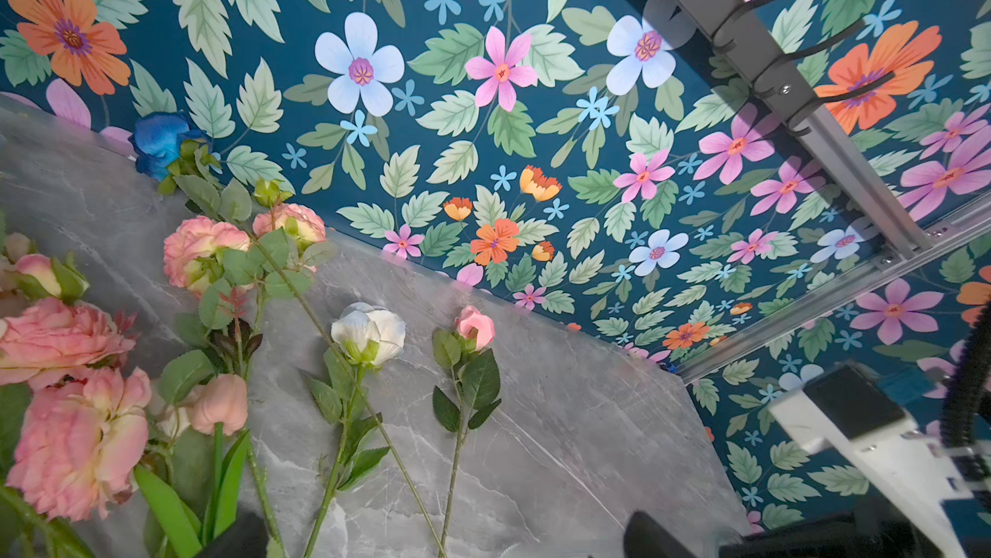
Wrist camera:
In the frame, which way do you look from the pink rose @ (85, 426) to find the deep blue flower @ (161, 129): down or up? up
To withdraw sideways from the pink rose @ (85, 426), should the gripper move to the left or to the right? right
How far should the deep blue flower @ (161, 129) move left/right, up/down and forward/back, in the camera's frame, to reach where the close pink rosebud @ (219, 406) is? right by 114 mm, down by 226 mm, back by 92 mm
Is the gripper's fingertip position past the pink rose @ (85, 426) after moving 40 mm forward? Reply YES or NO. NO
